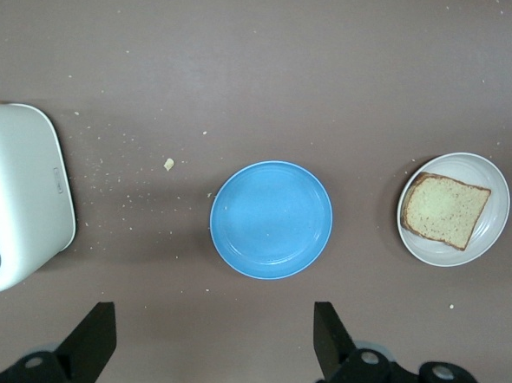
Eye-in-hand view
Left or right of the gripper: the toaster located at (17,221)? left
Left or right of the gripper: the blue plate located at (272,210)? right
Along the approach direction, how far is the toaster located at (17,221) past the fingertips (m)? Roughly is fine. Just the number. 0.22
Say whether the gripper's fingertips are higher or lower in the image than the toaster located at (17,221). Lower
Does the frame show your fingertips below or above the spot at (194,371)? Above
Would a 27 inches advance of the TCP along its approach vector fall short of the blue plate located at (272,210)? No
